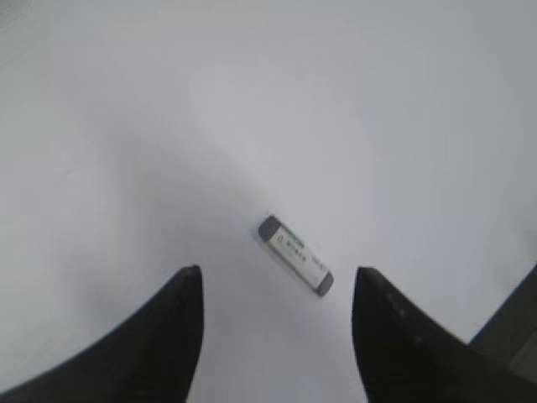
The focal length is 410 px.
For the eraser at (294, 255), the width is 0.7 inches.
